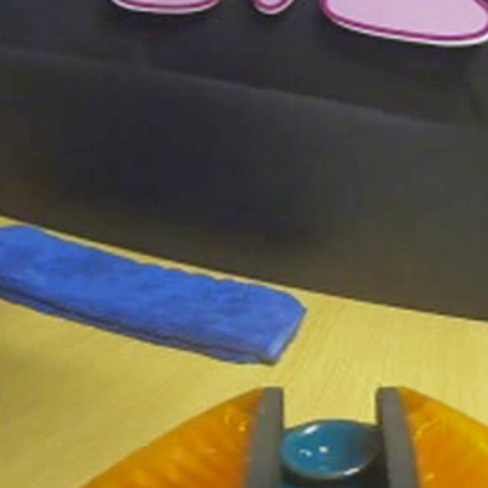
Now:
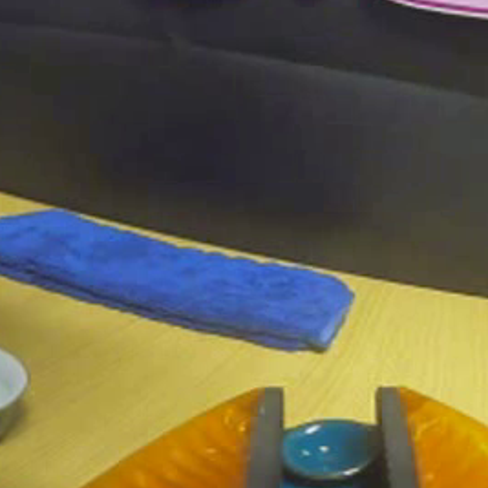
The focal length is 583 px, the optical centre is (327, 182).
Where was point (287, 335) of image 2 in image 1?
[238, 348]
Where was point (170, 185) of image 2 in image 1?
[132, 202]
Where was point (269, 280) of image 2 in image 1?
[224, 295]
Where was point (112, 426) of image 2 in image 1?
[67, 431]
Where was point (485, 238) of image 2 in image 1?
[433, 256]
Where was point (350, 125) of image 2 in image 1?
[303, 146]
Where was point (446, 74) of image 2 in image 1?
[396, 97]
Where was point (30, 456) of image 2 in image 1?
out of view
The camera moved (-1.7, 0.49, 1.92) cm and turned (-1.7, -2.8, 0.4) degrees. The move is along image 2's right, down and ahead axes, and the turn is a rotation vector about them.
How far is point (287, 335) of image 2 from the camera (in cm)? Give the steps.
Same point in image 1: (238, 348)
Lens distortion: too large to triangulate
Estimated depth ≈ 39.4 cm
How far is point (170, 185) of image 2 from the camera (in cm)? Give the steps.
Same point in image 1: (132, 202)
Lens distortion: too large to triangulate
Estimated depth ≈ 58.5 cm
